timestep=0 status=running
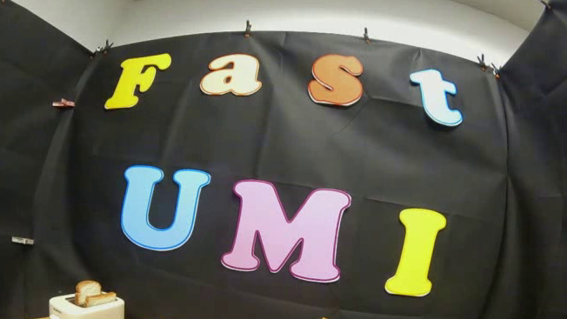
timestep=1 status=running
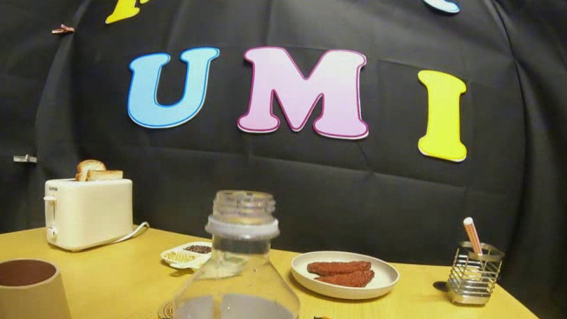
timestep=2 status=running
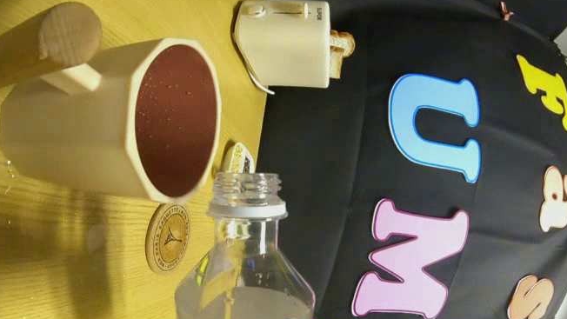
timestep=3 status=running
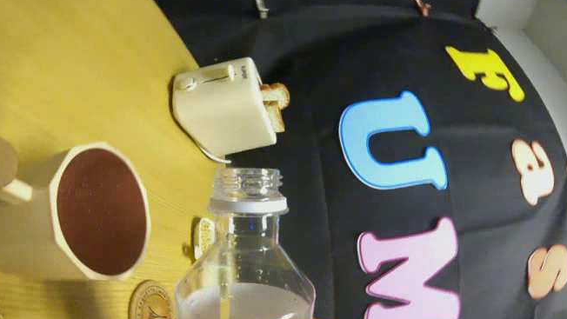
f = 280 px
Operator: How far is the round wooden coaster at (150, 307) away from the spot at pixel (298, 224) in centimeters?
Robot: about 50.0 cm
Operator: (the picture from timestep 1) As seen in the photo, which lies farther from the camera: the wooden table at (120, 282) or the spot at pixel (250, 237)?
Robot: the wooden table at (120, 282)
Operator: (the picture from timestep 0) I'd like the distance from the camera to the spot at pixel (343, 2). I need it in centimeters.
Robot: about 123.8 cm
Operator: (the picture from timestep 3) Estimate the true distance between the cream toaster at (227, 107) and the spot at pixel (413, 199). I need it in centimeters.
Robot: about 54.4 cm
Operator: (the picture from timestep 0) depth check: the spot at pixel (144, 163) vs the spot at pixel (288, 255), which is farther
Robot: the spot at pixel (144, 163)
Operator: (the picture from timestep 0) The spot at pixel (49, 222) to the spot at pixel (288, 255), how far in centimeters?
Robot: about 99.6 cm
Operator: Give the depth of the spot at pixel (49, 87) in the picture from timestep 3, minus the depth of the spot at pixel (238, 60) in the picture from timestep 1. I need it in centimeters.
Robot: -58.8 cm
